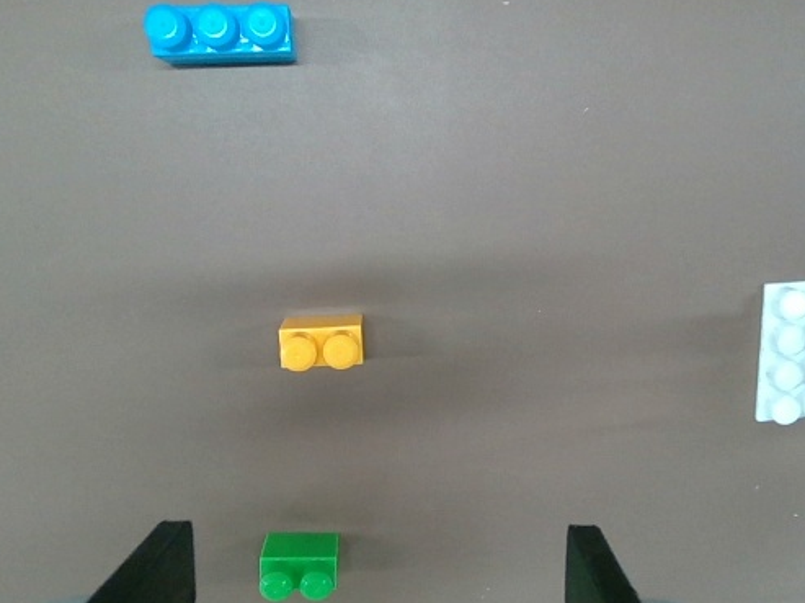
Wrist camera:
A graduated filter darkens the photo progressively toward its top edge. Which of the blue brick at (219, 33) or the green brick at (299, 569) gets darkened more?
Answer: the blue brick
To get farther from the blue brick at (219, 33), which way should the gripper slide sideways in the camera's view, left or right?
Answer: right
As the wrist camera sees it, which direction, right or left, brings the gripper toward contact with the green brick at (299, 569)?
Answer: left
